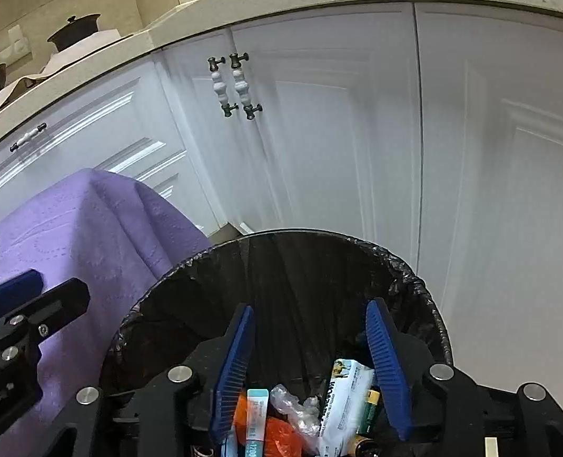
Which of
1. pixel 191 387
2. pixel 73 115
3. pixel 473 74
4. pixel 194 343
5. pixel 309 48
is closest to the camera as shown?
pixel 191 387

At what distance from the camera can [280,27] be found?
0.368 meters

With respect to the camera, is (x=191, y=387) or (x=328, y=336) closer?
(x=191, y=387)

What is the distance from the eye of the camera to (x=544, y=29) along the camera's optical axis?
135 mm

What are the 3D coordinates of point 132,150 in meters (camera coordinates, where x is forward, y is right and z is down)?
(0.833, -0.424, -0.220)

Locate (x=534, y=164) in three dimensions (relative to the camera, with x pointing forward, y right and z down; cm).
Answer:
(20.7, 21.1, -5.5)

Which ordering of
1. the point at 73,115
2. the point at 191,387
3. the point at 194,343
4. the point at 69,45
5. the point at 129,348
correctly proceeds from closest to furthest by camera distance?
the point at 191,387 → the point at 129,348 → the point at 194,343 → the point at 73,115 → the point at 69,45

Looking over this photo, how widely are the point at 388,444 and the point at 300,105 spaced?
16.80 inches

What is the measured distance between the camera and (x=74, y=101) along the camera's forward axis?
0.668 meters

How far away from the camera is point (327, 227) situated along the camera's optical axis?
0.581 m

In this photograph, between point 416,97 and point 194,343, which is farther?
point 194,343

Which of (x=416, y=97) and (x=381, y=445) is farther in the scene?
(x=416, y=97)

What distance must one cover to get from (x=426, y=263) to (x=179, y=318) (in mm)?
316

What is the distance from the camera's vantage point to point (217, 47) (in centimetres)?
51.7

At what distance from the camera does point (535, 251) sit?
242 millimetres

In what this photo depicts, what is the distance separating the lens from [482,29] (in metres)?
0.180

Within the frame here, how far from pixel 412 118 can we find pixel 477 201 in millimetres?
109

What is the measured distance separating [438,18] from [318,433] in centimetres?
38.2

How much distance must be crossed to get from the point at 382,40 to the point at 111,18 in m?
1.324

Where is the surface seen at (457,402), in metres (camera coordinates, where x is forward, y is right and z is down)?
(0.061, 0.041, 0.042)

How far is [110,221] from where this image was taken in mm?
382

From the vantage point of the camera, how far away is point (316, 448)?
0.805 ft

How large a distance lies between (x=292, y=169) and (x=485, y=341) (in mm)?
423
